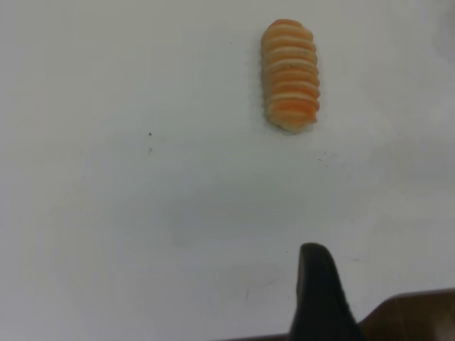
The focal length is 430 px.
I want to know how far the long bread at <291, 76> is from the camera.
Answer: 47.4 centimetres.
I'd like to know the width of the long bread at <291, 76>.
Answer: 6.6 centimetres.
